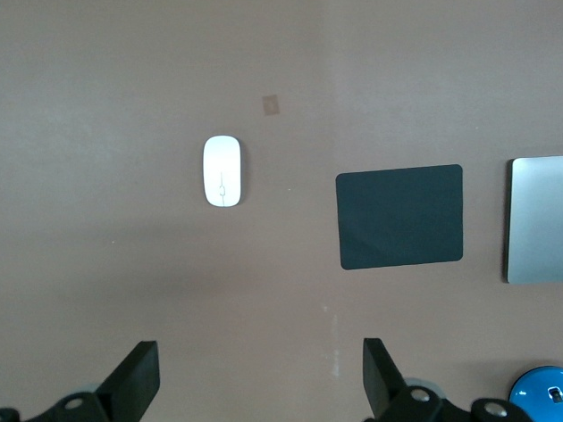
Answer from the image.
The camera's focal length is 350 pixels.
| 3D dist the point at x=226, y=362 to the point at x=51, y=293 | 13 in |
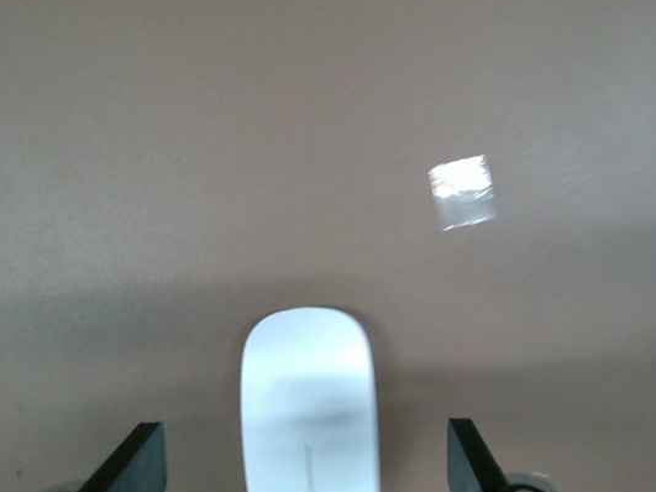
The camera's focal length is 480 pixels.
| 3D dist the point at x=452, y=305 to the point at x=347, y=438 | 3 in |
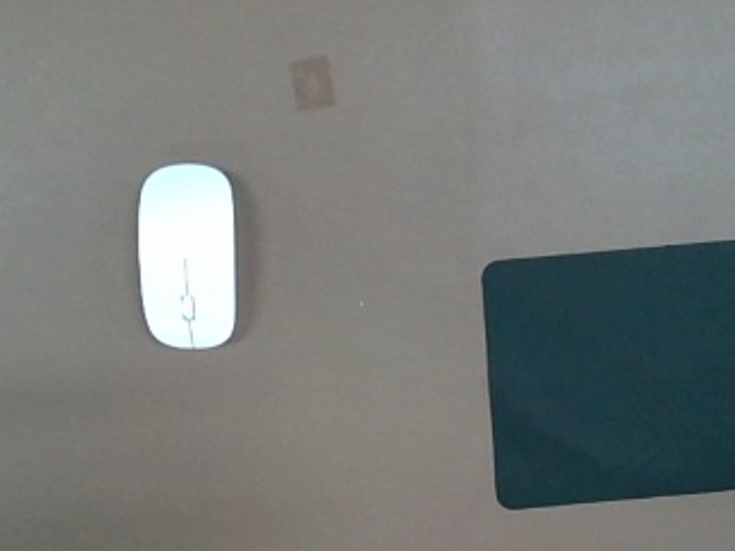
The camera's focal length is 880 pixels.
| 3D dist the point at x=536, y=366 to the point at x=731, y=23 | 9 in |
